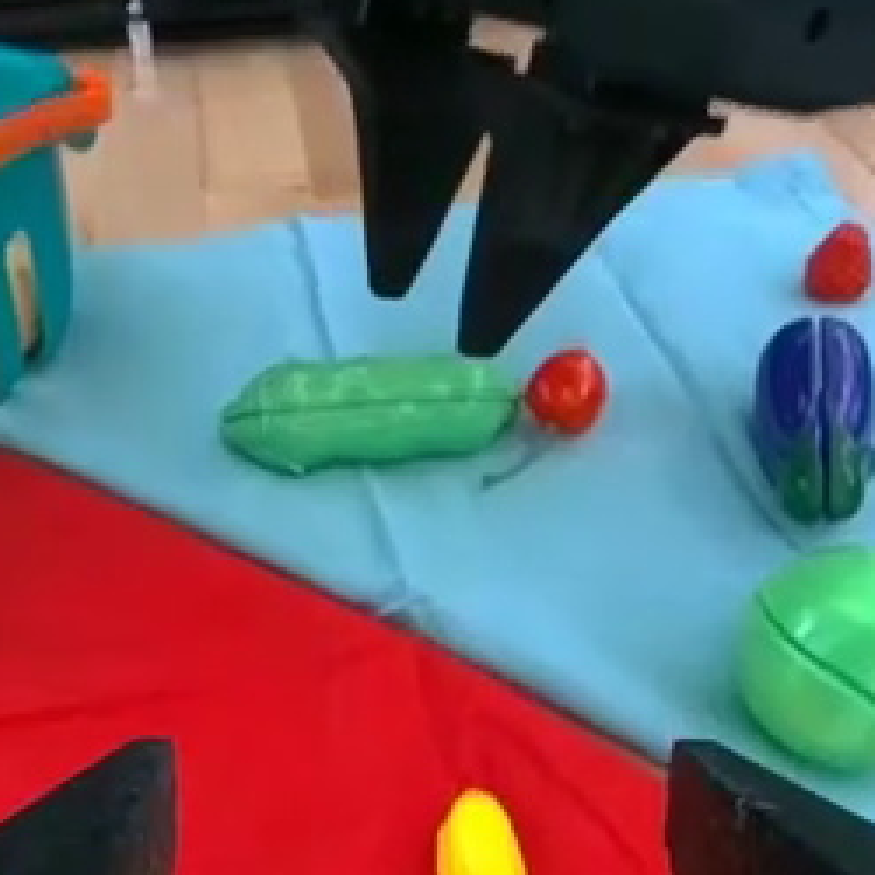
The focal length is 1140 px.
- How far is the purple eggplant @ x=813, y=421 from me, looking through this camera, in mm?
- Around 312 millimeters.
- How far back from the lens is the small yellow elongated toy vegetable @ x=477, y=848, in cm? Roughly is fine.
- Around 23 centimeters.
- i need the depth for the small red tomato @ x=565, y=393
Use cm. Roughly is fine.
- Around 34 centimeters.
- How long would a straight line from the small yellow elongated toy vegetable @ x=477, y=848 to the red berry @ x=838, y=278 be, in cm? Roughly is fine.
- Around 27 centimeters.
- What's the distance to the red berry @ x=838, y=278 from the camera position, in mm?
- Around 391 millimeters.
